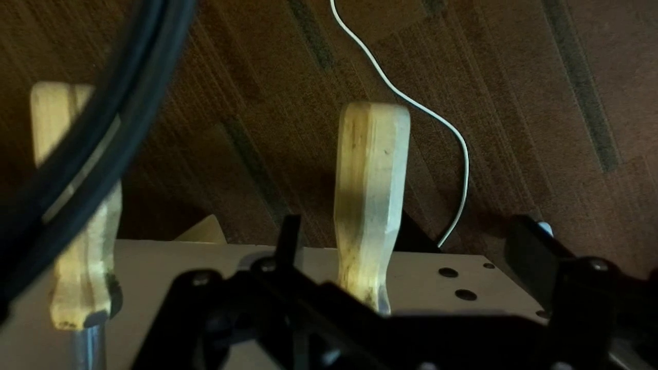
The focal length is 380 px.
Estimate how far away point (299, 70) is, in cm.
101.1
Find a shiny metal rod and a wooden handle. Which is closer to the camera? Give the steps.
Shiny metal rod: at (94, 346), depth ~ 20.9 cm
Wooden handle: at (373, 130), depth ~ 18.3 cm
Depths: 18.3 < 20.9
Closer: wooden handle
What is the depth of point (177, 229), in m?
1.07
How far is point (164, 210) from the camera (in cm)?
105.7
